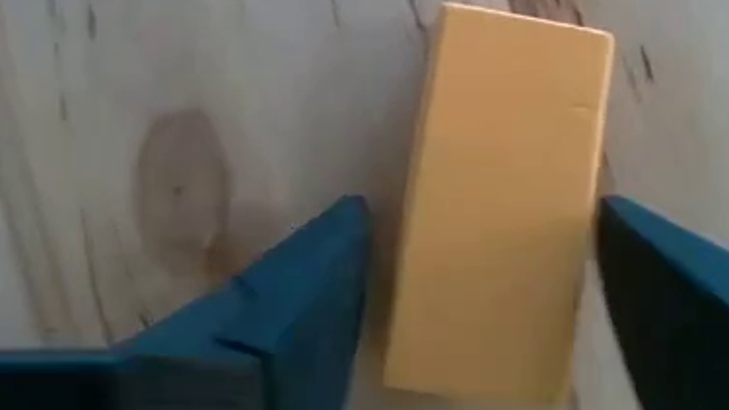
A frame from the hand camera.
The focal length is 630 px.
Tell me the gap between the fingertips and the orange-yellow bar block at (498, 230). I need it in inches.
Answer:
0.4 in
